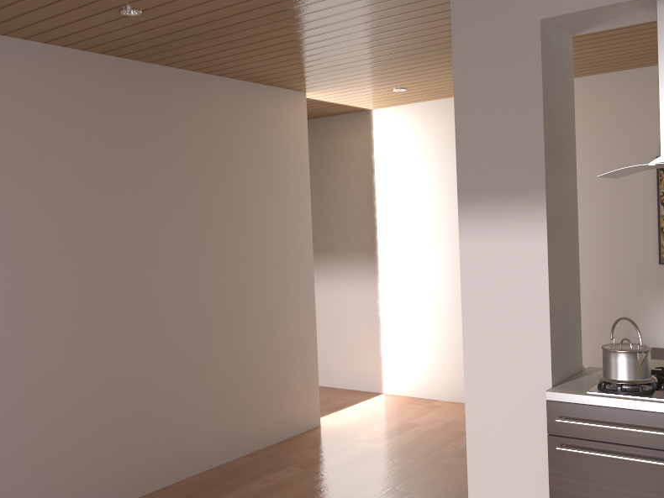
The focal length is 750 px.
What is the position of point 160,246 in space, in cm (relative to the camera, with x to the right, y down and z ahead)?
(-109, -2, 473)

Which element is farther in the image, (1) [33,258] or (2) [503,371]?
(1) [33,258]

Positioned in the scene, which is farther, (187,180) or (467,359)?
(187,180)

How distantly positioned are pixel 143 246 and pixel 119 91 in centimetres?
95

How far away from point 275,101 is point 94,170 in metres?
1.78

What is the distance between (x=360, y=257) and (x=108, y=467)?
3.49 metres

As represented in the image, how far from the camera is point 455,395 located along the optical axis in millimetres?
6685

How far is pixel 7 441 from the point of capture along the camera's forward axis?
385cm

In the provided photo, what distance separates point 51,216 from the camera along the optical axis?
13.4 ft

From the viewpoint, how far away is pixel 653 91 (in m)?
5.61

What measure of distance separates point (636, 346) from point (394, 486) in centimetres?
206

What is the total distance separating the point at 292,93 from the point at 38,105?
2.27 meters

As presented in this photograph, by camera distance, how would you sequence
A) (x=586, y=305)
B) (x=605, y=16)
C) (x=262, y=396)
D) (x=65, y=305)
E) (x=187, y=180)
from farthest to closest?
1. (x=586, y=305)
2. (x=262, y=396)
3. (x=187, y=180)
4. (x=65, y=305)
5. (x=605, y=16)

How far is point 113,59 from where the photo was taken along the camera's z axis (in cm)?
446

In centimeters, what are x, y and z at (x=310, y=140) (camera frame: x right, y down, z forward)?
(-22, -109, 750)

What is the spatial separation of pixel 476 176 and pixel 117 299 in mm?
2331

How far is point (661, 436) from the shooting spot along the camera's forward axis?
9.28 ft

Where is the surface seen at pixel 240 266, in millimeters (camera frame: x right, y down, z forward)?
(-655, 127, 5329)

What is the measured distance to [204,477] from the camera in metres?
4.88

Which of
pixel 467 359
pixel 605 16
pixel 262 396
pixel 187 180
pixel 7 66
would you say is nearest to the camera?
pixel 605 16

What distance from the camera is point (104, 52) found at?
4.35 meters

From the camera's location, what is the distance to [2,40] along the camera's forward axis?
3.88 meters

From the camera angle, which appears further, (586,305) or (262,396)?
(586,305)
